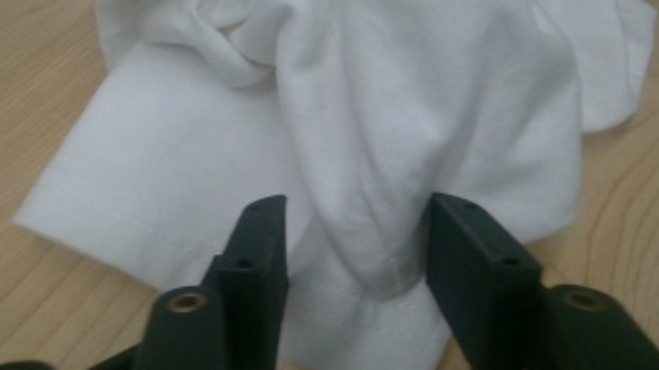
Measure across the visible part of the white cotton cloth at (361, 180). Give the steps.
Physical size ≈ 14.3 cm
Edge pixels: (40, 180), (578, 180)
Size in pixels = 578 - 40 = 538 px
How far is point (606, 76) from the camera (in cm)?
12.1
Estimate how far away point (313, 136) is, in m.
0.097
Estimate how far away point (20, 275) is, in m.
0.135
